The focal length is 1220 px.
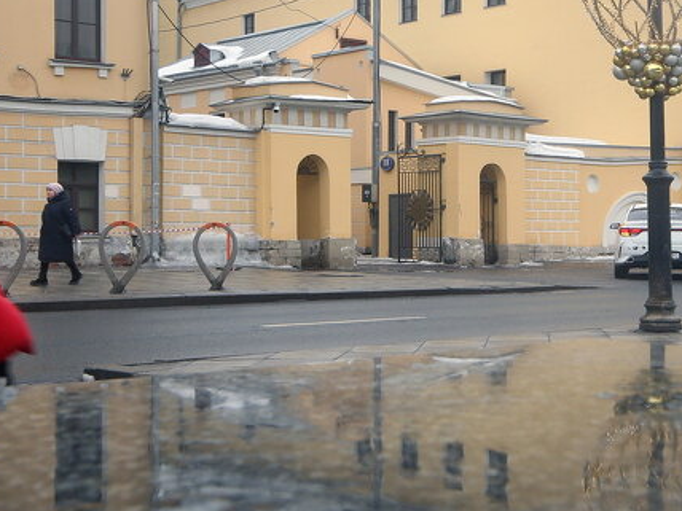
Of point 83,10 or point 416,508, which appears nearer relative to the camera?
point 416,508

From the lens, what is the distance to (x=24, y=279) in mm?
20181

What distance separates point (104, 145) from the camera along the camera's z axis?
77.5 feet

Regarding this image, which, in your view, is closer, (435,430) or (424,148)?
(435,430)

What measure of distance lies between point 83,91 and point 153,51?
5.20 ft

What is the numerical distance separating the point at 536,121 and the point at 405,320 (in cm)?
1797

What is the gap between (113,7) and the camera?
24.3 m

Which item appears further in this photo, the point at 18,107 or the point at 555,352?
the point at 18,107

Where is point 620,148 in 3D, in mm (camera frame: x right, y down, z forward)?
(7432, -2835, 31939)

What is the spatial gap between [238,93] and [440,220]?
590 cm

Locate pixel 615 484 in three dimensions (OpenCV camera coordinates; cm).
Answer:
(44, 37, 192)

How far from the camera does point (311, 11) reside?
153 feet

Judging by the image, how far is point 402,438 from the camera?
2.44 m

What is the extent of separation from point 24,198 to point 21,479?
2156cm

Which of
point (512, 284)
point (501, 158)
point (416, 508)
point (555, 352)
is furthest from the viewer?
point (501, 158)

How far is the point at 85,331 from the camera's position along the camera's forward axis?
11526mm

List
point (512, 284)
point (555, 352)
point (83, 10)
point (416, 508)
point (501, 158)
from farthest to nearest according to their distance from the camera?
point (501, 158), point (83, 10), point (512, 284), point (555, 352), point (416, 508)

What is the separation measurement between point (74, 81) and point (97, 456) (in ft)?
72.8

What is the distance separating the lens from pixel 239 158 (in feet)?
80.9

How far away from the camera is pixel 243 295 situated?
16.1 m

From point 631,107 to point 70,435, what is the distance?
34133 mm

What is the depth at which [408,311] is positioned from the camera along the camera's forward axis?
44.1 ft

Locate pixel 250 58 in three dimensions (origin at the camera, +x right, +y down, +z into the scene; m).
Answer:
(-2.52, -5.64, 35.22)
